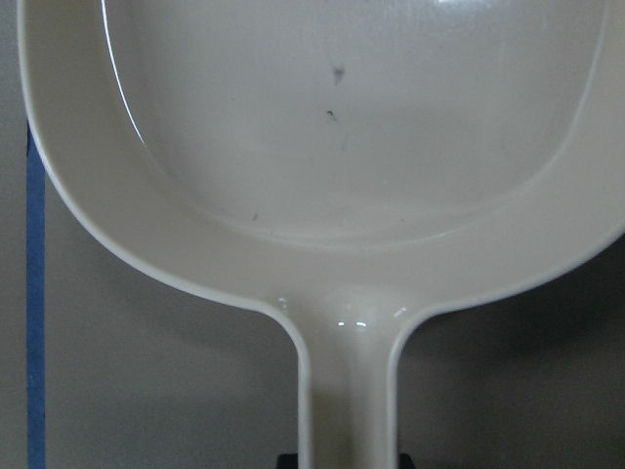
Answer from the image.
Guess how far point column 116, row 286 is from the lens.
[A] 42 centimeters
[B] 22 centimeters
B
What depth does the camera see point column 547, row 123 at?
[A] 9 centimeters
[B] 18 centimeters
B
Would you say point column 328, row 94 sits under 40 centimeters away from the camera?
[A] No
[B] Yes
B
Looking at this photo, is point column 56, row 229 or point column 412, row 72 farther from where the picture was taken?
[A] point column 56, row 229
[B] point column 412, row 72
A
Checking: how far is point column 557, row 246 from my camera right now?
[A] 15 centimeters
[B] 32 centimeters
A
Find the distance between point column 461, row 306 and the camera.
[A] 14 centimeters
[B] 10 centimeters
A
What is the direct line distance between point column 461, row 306 and point column 56, row 229?
[A] 19 centimeters
[B] 10 centimeters
[C] 3 centimeters
[D] 5 centimeters
A
